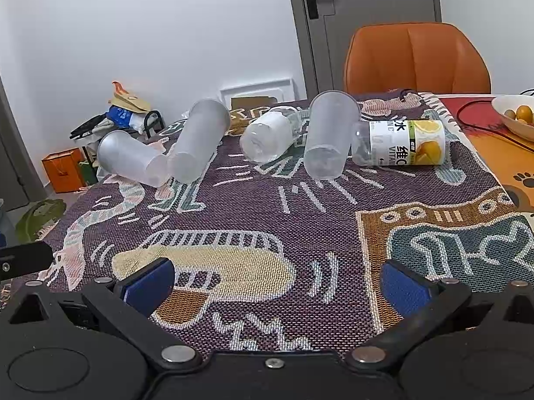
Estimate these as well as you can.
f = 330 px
- Say the depth of the frosted cup seen at <333, 112>. (Unit: cm) Roughly is fine.
- 46cm
- What gripper opening do I need for the plastic bottle seen at <268, 136>? (Unit: cm) Roughly is fine.
- 7cm
- Sanity check: how long is the plastic bottle seen at <268, 136> really? (Unit: cm) Roughly is fine.
- 11cm
- Tell me the distance from the viewpoint to the plastic bottle seen at <268, 136>. (Unit: cm) Roughly is fine.
- 48cm
